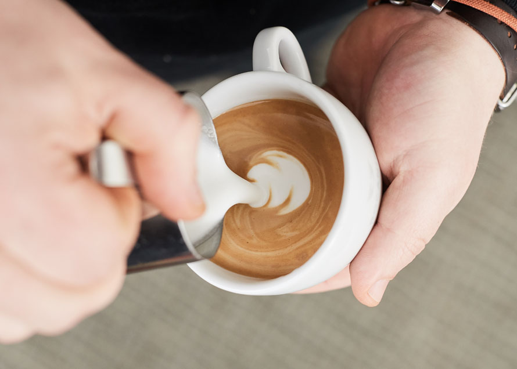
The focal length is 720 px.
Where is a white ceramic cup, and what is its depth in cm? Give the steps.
Pixel: (356, 156)
Opposite edges: (279, 26), (319, 282)
Size in pixels = √((319 - 279)² + (282 - 26)²) = 259 px
Actual size ≈ 11.3 cm
Depth = focal length · actual size / size in pixels = 720 · 11.3 / 259 = 31.4 cm
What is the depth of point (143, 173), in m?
0.232
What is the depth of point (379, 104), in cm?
36.6
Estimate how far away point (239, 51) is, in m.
0.440
